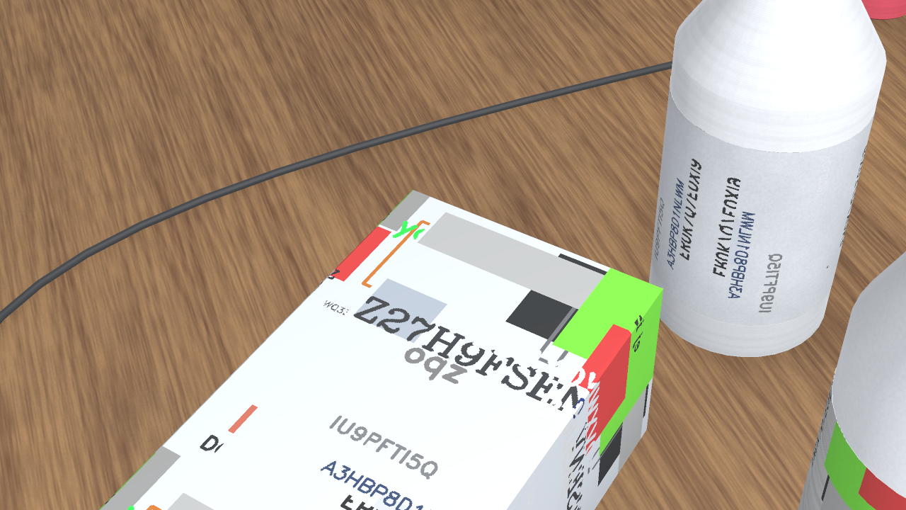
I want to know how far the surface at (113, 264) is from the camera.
45.2 centimeters
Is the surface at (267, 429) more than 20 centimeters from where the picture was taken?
yep
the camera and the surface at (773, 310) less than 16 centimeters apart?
nope
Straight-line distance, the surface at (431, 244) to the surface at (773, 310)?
11.4 centimeters
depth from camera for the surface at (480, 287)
34.8 centimeters
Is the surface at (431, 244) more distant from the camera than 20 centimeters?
yep
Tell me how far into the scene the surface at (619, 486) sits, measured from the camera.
37.5 centimeters
